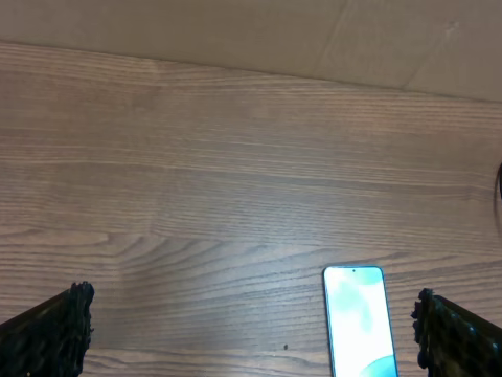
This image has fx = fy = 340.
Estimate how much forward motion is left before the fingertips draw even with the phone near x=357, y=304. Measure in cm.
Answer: 23.1
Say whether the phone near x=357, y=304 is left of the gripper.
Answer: Nope
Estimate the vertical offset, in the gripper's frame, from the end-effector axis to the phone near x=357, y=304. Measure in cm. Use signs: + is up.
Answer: -22.7
